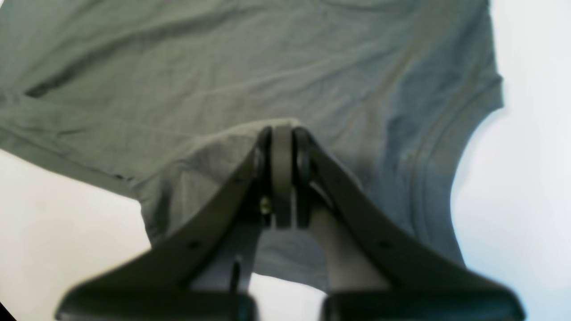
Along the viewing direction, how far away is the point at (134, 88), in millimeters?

254

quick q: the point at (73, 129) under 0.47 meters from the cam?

yes

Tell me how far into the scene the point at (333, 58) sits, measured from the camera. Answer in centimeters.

22.7

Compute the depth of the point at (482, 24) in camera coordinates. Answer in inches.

8.2

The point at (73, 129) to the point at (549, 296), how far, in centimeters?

44.8

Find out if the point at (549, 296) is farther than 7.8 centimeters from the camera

yes

